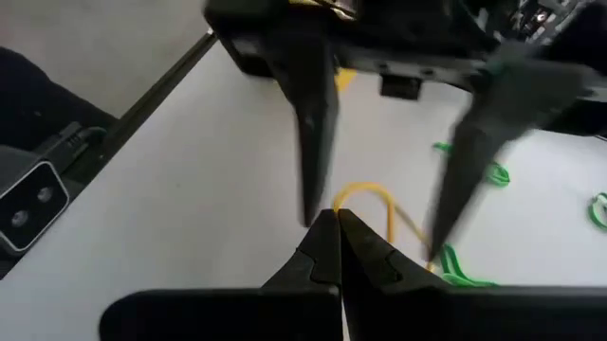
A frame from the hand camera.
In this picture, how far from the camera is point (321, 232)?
~8.5 cm
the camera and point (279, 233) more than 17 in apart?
no
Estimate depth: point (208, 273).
~21.1 cm
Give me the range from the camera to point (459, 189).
~11.2 cm
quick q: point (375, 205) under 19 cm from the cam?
no
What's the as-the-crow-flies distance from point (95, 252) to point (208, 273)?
~7.2 cm
